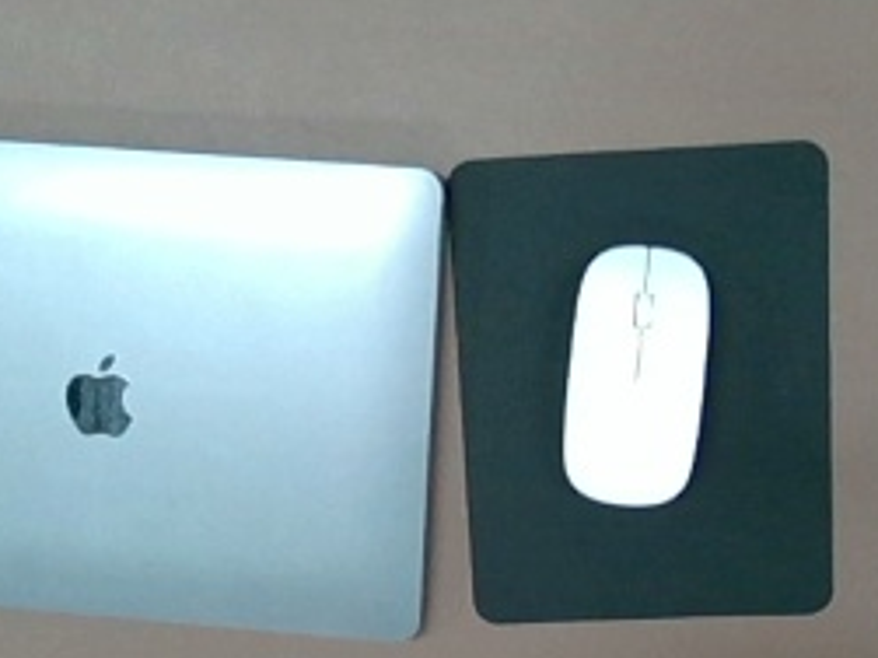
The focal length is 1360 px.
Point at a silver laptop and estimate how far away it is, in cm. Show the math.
Location: (89, 379)
Edges: (80, 609), (108, 151)
Span in the image = √((108 − 80)² + (609 − 151)²) = 459 px
Actual span ≈ 20.8 cm
Depth = focal length × actual span ÷ span in the image = 1360 × 20.8 ÷ 459 = 61.6 cm
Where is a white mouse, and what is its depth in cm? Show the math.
Location: (641, 309)
Edges: (624, 506), (648, 245)
Span in the image = √((648 − 624)² + (506 − 245)²) = 262 px
Actual span ≈ 11.4 cm
Depth = focal length × actual span ÷ span in the image = 1360 × 11.4 ÷ 262 = 59.2 cm
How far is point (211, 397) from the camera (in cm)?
60.7
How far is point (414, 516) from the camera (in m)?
0.61
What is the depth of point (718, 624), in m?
0.63
